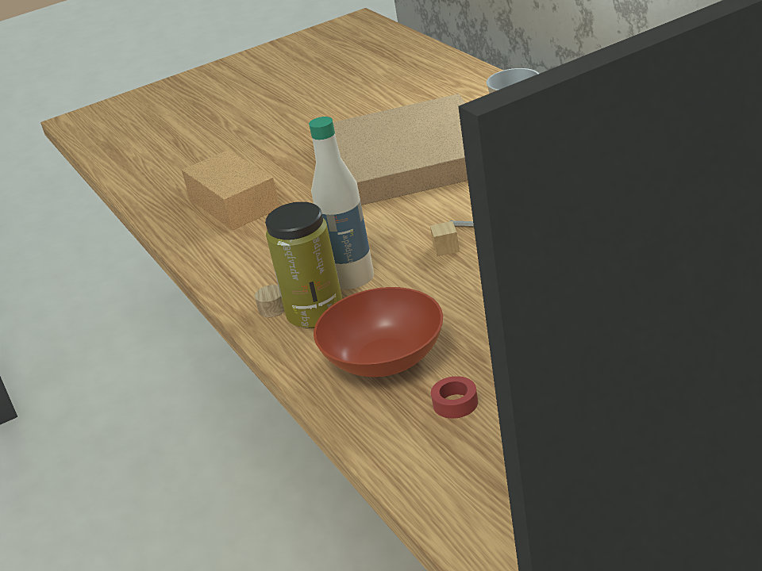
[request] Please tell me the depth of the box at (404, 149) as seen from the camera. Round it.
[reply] 6 ft
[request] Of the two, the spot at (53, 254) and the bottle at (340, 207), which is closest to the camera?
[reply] the bottle at (340, 207)
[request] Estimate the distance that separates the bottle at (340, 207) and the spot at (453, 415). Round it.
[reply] 1 ft
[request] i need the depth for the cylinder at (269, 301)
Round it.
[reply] 5 ft
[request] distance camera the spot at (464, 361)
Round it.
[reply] 4 ft
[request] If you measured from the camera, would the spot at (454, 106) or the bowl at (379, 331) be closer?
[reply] the bowl at (379, 331)
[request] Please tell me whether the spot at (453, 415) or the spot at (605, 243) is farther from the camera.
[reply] the spot at (453, 415)
